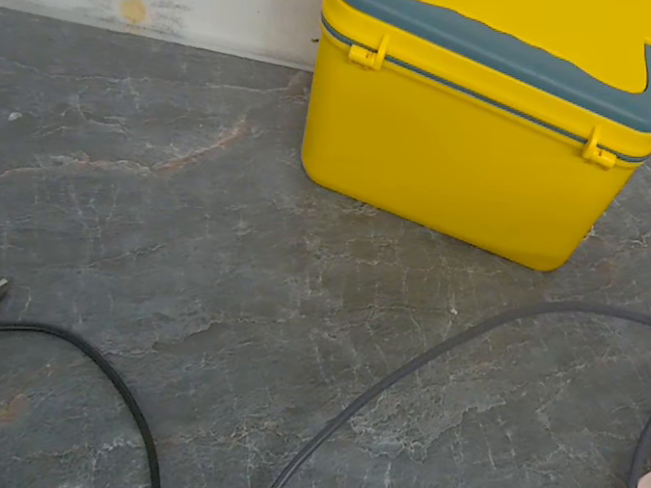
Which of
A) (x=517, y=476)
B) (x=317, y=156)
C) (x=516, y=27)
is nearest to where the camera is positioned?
(x=516, y=27)

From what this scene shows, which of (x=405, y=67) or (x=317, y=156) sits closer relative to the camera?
(x=405, y=67)

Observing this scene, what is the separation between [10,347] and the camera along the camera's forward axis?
1.222ft

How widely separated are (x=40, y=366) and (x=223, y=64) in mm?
239

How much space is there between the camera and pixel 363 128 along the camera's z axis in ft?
1.32

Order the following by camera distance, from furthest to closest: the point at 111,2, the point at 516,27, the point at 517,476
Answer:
the point at 111,2 → the point at 517,476 → the point at 516,27

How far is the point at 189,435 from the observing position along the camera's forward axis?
36.0 cm

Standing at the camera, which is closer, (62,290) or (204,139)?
(62,290)

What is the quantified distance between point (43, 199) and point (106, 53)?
0.12 meters

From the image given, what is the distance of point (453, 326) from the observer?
41.7 cm

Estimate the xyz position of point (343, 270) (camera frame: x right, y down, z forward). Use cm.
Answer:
(1.6, 1.5, 42.6)

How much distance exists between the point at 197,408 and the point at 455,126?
0.20m

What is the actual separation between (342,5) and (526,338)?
0.759 feet

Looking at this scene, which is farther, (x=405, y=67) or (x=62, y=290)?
(x=62, y=290)

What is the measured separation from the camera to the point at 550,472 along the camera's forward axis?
0.38m

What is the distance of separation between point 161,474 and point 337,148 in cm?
19.7

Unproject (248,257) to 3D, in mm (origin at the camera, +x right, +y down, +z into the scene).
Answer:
(-42, 6, 421)

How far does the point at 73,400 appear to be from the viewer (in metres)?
0.36

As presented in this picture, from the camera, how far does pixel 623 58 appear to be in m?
0.36

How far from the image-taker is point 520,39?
13.51 inches

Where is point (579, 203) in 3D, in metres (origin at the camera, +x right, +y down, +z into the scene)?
(0.162, -0.024, 0.388)

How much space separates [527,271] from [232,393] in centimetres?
21.2

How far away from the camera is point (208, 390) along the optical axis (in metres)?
0.38
